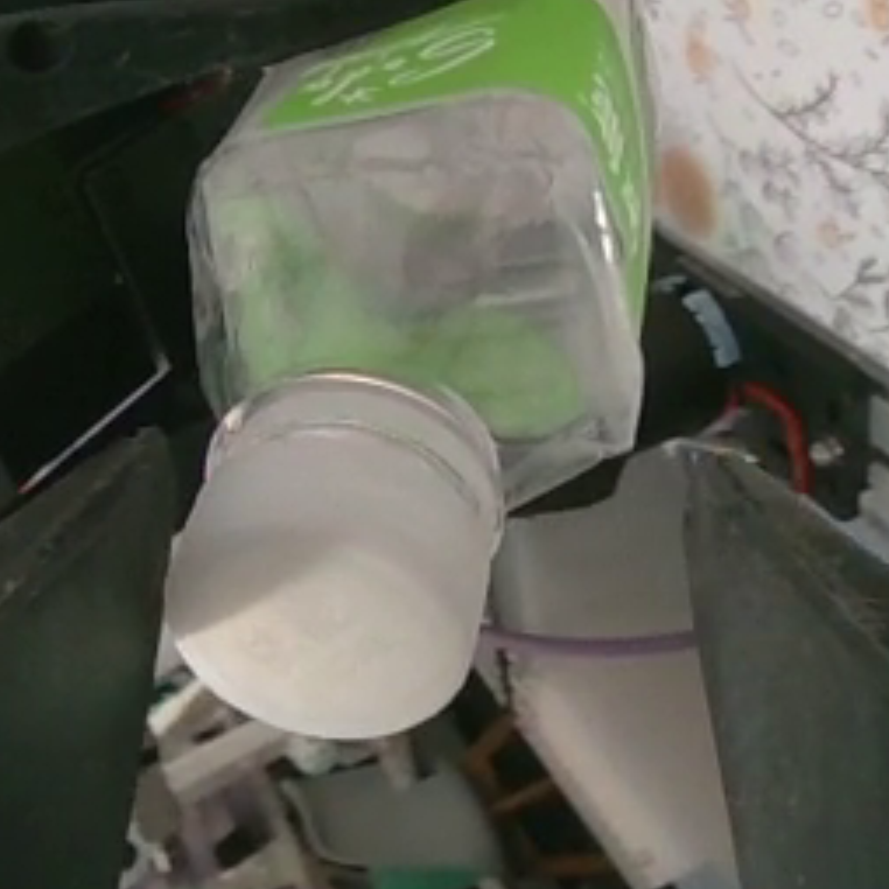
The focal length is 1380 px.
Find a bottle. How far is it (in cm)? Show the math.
Location: (418, 218)
Endpoints: (196, 299), (640, 325)
Size in pixels = √((640 − 196)² + (325 − 299)²) = 445 px
Real size ≈ 5.9 cm
Distance = focal length × real size / size in pixels = 1380 × 5.9 / 445 = 18.3 cm
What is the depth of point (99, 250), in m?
0.25
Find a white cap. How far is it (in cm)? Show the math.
Location: (334, 558)
Endpoints: (296, 733), (371, 380)
Size in pixels = √((371 − 296)² + (733 − 380)²) = 361 px
Real size ≈ 3.6 cm
Distance = focal length × real size / size in pixels = 1380 × 3.6 / 361 = 13.8 cm
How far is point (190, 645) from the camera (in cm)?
13.9
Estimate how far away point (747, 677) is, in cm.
11.8
